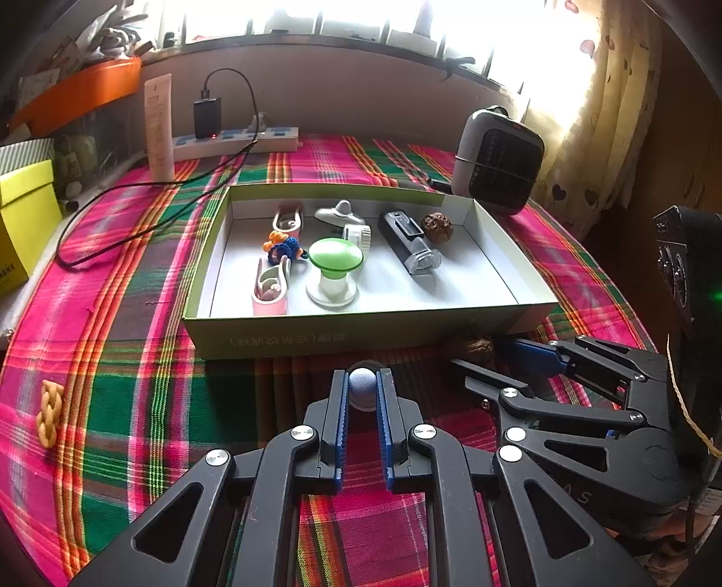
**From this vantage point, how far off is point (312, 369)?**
147 millimetres from the camera.

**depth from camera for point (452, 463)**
63 millimetres or so.

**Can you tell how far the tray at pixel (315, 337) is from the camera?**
Maybe 136 millimetres.

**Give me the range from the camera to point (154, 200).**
The depth is 236 millimetres.

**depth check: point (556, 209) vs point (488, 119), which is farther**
Point (556, 209) is further.

